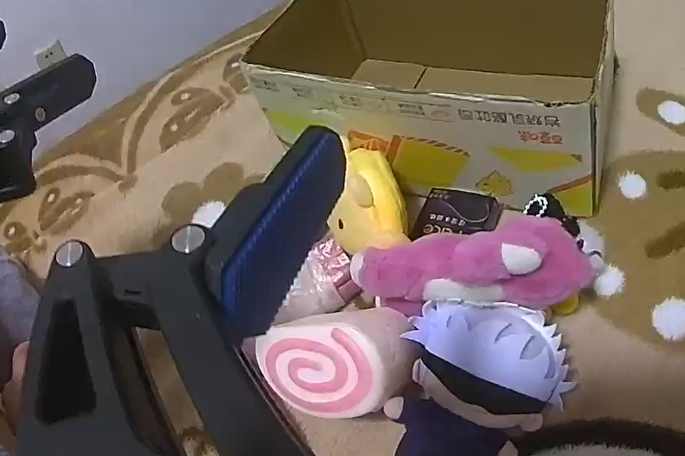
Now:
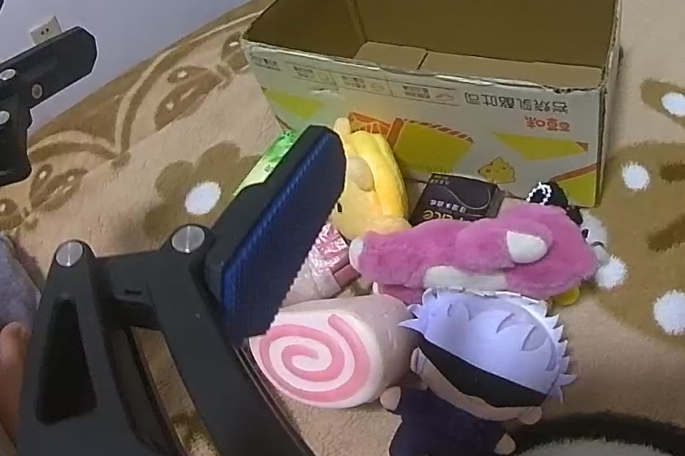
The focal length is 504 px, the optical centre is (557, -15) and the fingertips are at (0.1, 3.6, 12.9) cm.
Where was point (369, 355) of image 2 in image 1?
[372, 367]
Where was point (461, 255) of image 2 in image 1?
[458, 268]
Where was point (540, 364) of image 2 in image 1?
[539, 372]
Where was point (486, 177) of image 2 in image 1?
[483, 190]
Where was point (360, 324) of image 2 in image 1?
[362, 337]
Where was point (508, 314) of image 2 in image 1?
[506, 324]
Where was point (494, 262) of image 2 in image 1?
[490, 274]
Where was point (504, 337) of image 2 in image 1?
[502, 347]
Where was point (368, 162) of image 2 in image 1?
[367, 179]
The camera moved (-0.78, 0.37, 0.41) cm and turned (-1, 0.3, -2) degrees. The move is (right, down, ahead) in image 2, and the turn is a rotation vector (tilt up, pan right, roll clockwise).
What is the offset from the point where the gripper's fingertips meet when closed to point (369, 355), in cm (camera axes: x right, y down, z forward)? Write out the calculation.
Same point in image 1: (372, 367)
Lens distortion: too large to triangulate
Depth ≈ 15.9 cm
Right of the camera ≈ -8.0 cm
Down from the camera ≈ 15.7 cm
Offset = (right, down, depth) − fingertips = (-8.0, 15.7, 15.9) − (0.1, 3.6, 12.9) = (-8.1, 12.1, 3.0) cm
If I closed now, would that point be between the fingertips? no
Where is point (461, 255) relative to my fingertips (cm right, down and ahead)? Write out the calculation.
Same point in image 1: (458, 268)
Lens distortion: too large to triangulate
Depth ≈ 20.8 cm
Right of the camera ≈ -4.5 cm
Down from the camera ≈ 12.6 cm
Offset = (right, down, depth) − fingertips = (-4.5, 12.6, 20.8) − (0.1, 3.6, 12.9) = (-4.6, 9.0, 7.9) cm
If I closed now, would that point be between the fingertips? no
